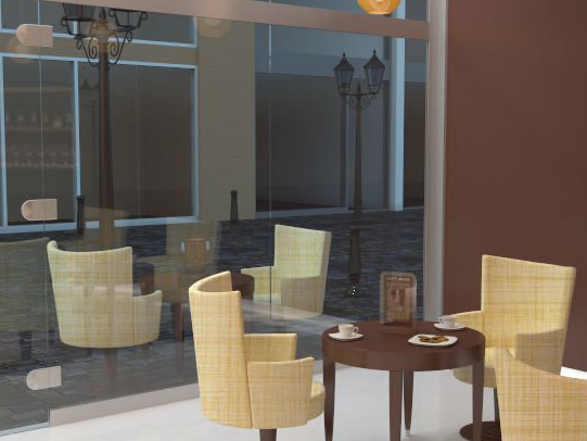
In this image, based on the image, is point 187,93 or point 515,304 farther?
point 187,93

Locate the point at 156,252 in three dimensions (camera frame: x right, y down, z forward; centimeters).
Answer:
(-87, 21, 620)

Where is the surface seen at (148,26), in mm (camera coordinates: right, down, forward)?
(-898, -1200, 6055)

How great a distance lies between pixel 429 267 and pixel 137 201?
2.69 meters

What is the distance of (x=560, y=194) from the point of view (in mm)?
6774

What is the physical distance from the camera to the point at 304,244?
6931 mm

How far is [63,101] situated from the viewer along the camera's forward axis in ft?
18.9

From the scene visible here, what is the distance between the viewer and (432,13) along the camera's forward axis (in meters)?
7.55

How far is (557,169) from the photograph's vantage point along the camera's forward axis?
6785 millimetres

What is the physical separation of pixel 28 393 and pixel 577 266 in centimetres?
374

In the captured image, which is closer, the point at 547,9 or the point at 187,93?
the point at 187,93

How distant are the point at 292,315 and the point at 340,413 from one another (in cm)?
105

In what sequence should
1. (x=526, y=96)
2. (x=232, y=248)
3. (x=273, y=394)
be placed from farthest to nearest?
(x=526, y=96)
(x=232, y=248)
(x=273, y=394)

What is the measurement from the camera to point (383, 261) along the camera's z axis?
7.43 meters

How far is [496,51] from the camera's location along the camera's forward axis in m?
7.18

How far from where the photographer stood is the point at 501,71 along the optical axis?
23.5 ft

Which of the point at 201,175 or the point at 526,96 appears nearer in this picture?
the point at 201,175

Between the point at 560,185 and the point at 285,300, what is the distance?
2122 millimetres

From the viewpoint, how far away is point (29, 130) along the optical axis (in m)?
5.64

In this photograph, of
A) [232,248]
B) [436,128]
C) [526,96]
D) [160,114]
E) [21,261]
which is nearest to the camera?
[21,261]

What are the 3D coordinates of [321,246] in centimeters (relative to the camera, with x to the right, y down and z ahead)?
(21, 19, 703)

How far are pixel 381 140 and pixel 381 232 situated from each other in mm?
707

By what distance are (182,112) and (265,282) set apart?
1.33 metres
